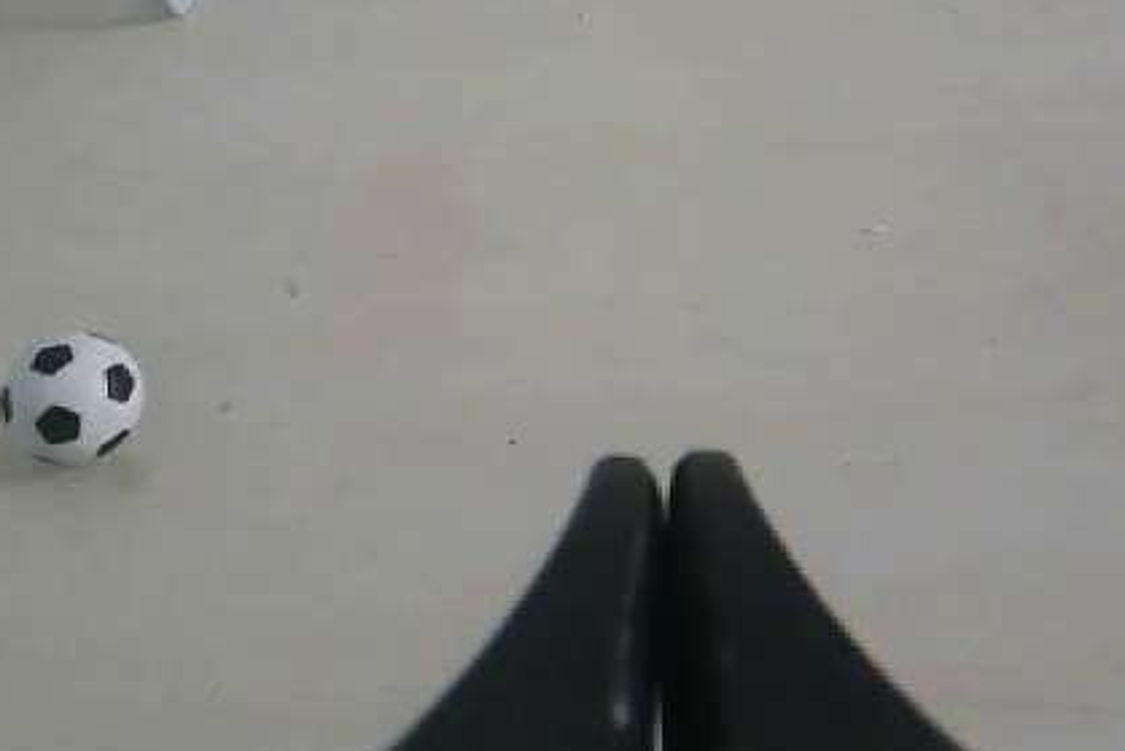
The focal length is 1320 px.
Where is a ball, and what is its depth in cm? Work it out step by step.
Pixel: (68, 397)
Edge pixels: (71, 335), (71, 464)
Size in the image = 464 - 335 = 129 px
Actual size: about 3.5 cm
Distance = focal length * actual size / size in the image = 1320 * 3.5 / 129 = 35.8 cm
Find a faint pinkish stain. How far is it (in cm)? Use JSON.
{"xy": [415, 211], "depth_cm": 45.8}
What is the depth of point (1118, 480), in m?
0.340
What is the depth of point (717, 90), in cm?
50.7
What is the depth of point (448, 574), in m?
0.332
